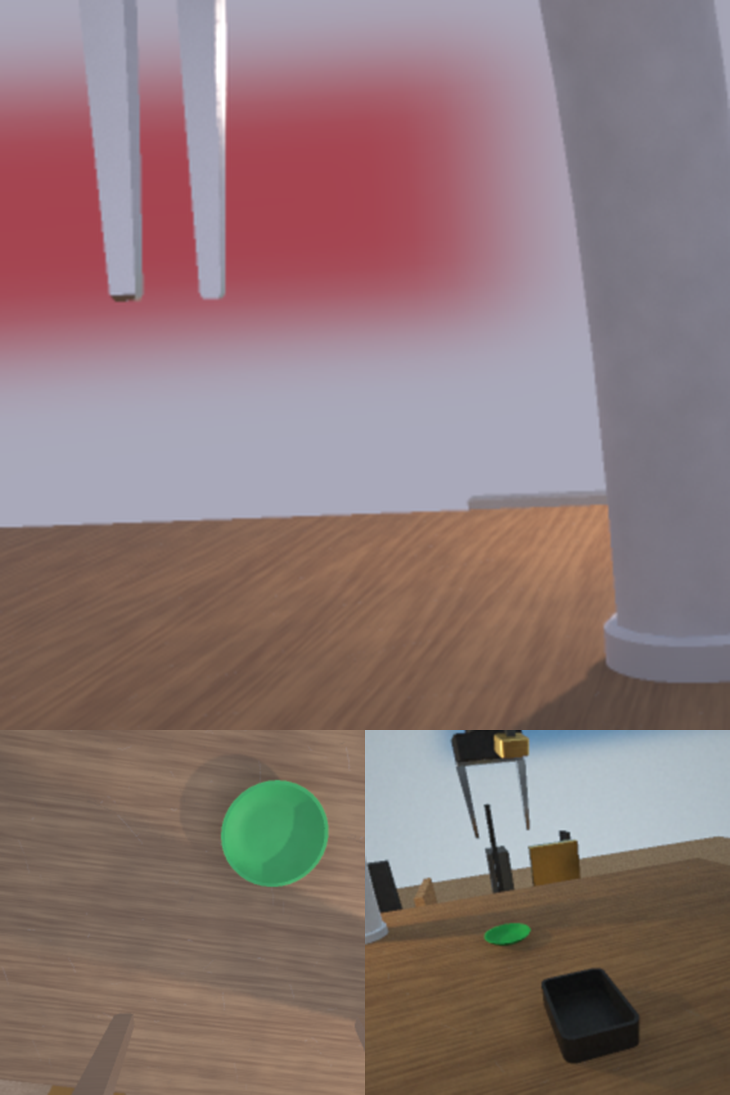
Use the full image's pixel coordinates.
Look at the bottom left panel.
Q: How far ahead, along the approach direction, is the bowl @ (274, 833) from the gripper fingers? Roughly is fine.
A: 191mm
Q: Based on this wrist cam shot, is the bowl @ (274, 833) left of where the TCP is now?
A: no
